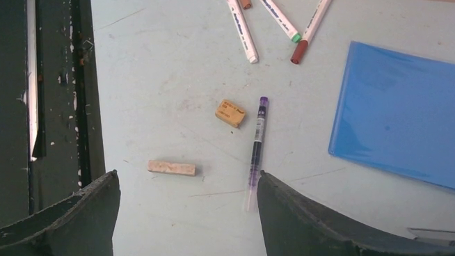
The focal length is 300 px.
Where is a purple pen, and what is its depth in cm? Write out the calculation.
Position in the image: (257, 149)
Edges: (250, 210), (262, 96)
Size in pixels = √((262 - 250)² + (210 - 96)²) = 115 px
Real size ≈ 13.9 cm
Distance from the camera = focal length × real size / size in pixels = 300 × 13.9 / 115 = 36.3 cm
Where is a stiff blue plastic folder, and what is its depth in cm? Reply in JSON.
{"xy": [408, 129], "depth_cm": 36.4}
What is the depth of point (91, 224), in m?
0.105
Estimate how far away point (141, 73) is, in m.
0.385
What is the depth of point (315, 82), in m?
0.383
